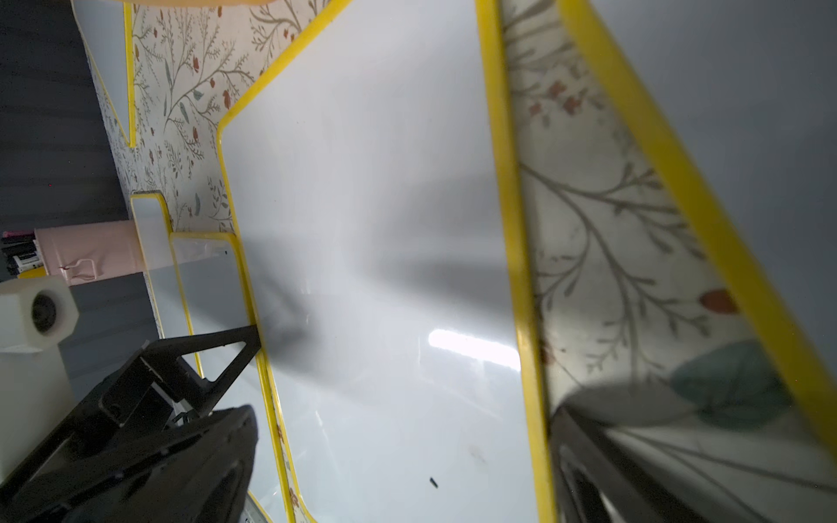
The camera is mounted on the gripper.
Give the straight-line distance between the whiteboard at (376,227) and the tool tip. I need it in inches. 3.0
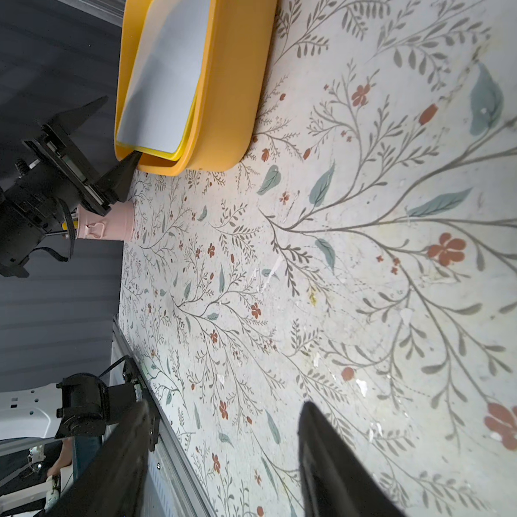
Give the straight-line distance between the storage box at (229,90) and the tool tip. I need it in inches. 9.1
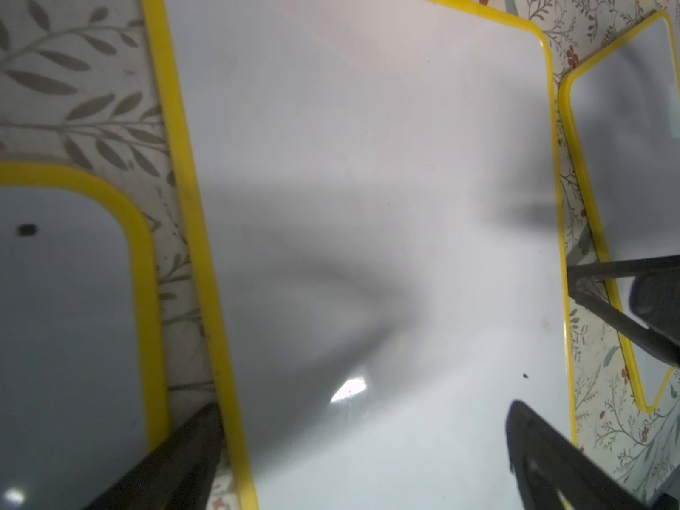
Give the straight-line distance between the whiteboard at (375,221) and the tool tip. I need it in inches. 2.8
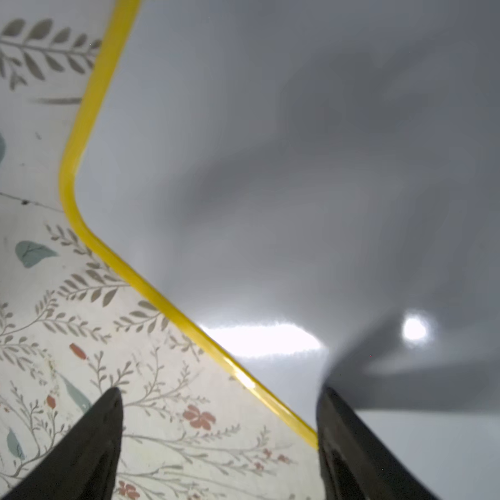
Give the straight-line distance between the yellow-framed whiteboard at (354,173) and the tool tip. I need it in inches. 3.1
